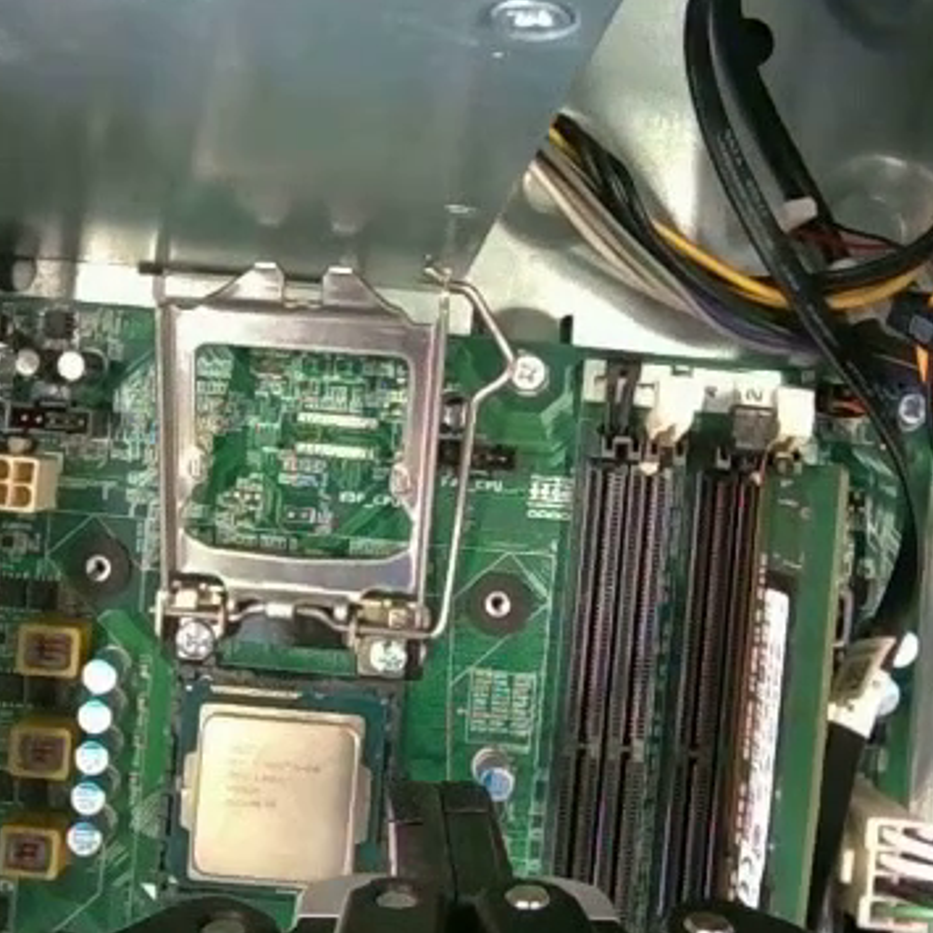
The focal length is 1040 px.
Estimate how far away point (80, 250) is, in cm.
18.8
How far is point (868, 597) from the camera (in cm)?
19.4
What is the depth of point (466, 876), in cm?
11.9
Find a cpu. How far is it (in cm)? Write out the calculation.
Position in the image: (282, 792)
Edge pixels: (182, 788), (368, 803)
Span in the image = √((368 − 182)² + (803 − 788)²) = 187 px
Real span ≈ 3.4 cm
Distance = focal length × real span ÷ span in the image = 1040 × 3.4 ÷ 187 = 18.9 cm
